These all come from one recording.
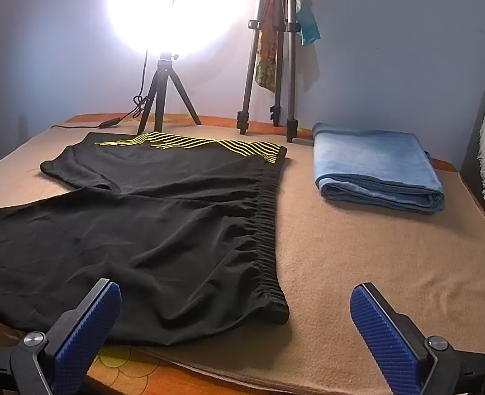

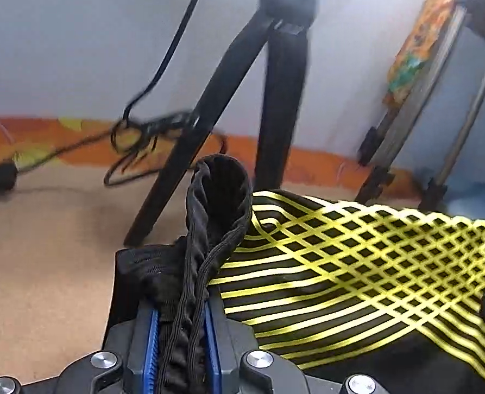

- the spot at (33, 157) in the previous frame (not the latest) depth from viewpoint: 54.0cm
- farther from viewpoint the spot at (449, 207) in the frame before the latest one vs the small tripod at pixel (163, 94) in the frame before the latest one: The small tripod at pixel (163, 94) in the frame before the latest one
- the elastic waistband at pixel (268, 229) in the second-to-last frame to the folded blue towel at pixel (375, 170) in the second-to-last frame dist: 23.4cm
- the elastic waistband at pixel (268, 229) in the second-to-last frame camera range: 34.7cm
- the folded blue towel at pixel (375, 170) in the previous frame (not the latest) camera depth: 43.9cm
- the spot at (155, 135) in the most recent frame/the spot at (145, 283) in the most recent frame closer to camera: The spot at (145, 283) in the most recent frame
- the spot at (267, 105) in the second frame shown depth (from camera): 18.2cm
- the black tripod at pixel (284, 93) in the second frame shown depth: 17.6cm
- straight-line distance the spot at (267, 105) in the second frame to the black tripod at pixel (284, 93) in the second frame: 1.2cm
